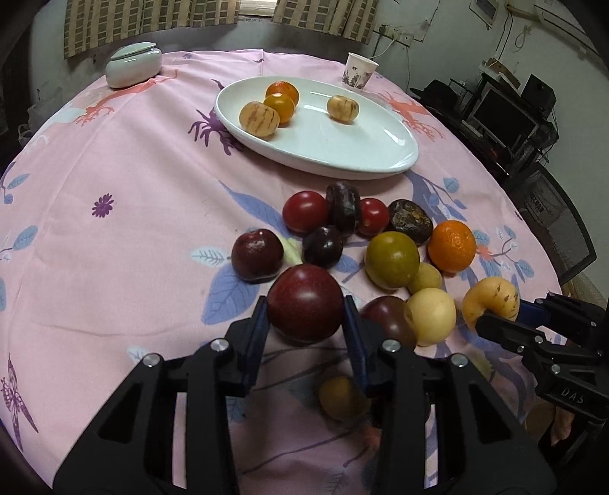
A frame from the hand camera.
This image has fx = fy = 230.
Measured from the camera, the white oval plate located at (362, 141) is 28 cm away.
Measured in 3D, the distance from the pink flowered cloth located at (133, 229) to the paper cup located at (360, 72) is 50 cm.
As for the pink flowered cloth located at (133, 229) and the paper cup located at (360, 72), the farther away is the paper cup.
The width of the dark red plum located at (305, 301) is 4 cm.
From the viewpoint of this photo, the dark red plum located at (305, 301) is 10 cm away.
